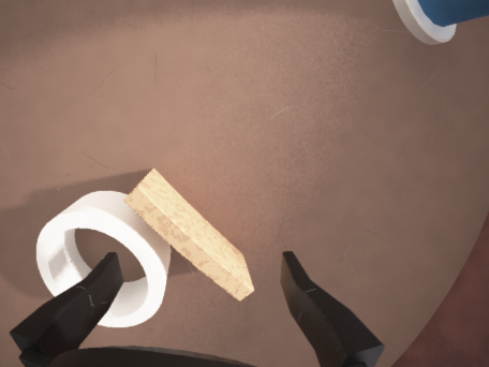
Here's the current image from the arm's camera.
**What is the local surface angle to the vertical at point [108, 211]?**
roughly 1°

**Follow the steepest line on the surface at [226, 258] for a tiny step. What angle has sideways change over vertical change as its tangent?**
roughly 0°

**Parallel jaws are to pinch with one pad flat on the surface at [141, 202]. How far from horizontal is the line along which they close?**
roughly 90°

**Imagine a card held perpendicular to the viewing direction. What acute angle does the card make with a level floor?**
roughly 18°

